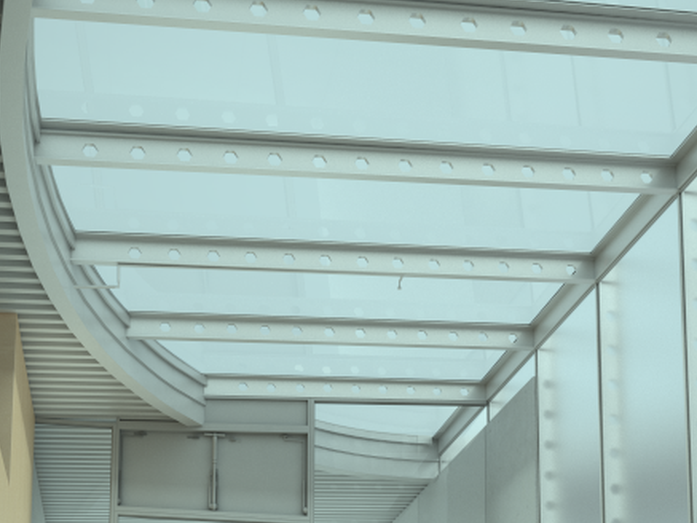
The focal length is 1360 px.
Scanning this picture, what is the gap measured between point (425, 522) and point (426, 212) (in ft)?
14.6

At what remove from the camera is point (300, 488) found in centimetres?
1423

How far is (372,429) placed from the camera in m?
14.6

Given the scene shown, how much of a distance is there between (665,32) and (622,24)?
0.27 meters

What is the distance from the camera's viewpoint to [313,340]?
42.7ft

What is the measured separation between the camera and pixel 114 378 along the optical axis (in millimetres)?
12931

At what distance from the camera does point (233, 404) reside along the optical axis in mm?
14438

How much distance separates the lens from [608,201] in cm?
1097

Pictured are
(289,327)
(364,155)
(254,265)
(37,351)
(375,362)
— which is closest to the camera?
(364,155)

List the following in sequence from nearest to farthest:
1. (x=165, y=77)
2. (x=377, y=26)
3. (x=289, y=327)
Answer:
(x=377, y=26) → (x=165, y=77) → (x=289, y=327)

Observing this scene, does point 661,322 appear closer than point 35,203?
No

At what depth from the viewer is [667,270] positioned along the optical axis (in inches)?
408

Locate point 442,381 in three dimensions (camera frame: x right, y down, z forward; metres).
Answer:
(1.01, 1.26, 14.90)

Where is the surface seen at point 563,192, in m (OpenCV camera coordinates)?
(1.64, -0.50, 10.79)

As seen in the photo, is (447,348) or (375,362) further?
(375,362)

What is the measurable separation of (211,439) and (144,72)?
598 cm

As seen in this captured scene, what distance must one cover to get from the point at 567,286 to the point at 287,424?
3568mm

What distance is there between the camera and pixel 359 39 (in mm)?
8330

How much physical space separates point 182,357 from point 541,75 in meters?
5.90

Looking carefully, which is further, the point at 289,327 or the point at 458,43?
the point at 289,327

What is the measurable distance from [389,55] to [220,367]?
19.6 ft

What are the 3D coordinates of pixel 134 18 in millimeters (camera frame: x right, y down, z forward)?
(-1128, -1225, 8057)

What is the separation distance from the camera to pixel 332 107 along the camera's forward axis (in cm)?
952
